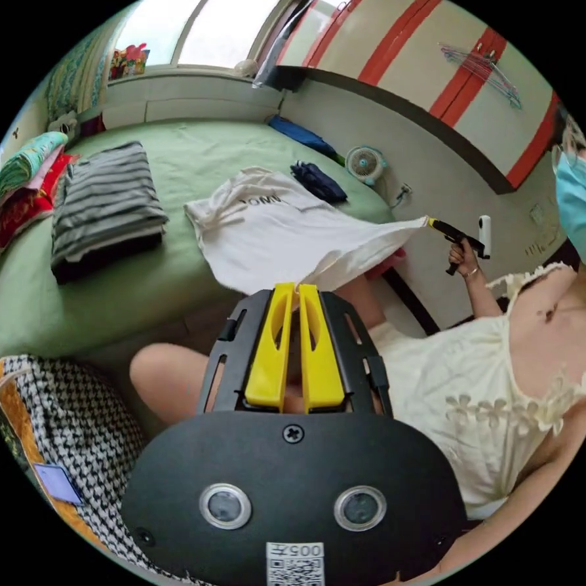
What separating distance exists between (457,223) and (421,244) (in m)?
0.30

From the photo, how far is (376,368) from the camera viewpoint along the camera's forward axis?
0.07 metres

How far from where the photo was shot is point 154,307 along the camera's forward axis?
323 mm

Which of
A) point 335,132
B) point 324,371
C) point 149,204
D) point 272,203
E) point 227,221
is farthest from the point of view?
point 335,132

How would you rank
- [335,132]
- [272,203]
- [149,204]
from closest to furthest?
[149,204] → [272,203] → [335,132]

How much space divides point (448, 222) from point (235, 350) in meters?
1.34

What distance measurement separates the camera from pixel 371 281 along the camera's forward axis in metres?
1.29

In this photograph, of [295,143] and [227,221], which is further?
[295,143]

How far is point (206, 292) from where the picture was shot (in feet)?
1.31

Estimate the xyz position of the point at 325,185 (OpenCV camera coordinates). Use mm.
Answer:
(130, -440, 672)

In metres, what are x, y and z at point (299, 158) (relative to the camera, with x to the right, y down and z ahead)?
(0.034, -0.760, 0.888)

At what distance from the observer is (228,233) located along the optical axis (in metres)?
0.44

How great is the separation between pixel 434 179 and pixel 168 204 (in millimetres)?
1359

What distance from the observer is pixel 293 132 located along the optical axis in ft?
3.80

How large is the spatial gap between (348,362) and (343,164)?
1529 mm

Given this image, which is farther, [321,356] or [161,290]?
[161,290]

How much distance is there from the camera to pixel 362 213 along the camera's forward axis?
792mm

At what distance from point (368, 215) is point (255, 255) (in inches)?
26.01

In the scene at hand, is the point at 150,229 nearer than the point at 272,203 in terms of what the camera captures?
Yes

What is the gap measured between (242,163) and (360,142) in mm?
958

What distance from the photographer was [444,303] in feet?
3.57

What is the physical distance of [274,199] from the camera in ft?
1.87

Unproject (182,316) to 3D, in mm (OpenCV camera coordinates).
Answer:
(-255, 54, 379)
